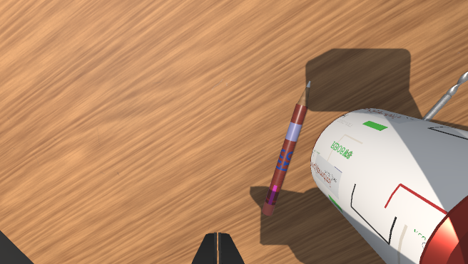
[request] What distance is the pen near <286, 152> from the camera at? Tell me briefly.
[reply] The camera is 18.5 cm from the pen near <286, 152>.
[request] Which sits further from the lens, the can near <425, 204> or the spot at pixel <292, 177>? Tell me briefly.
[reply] The spot at pixel <292, 177> is farther.
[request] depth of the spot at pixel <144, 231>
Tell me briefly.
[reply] Approximately 19.9 cm.
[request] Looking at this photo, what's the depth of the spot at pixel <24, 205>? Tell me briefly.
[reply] 18.4 cm.
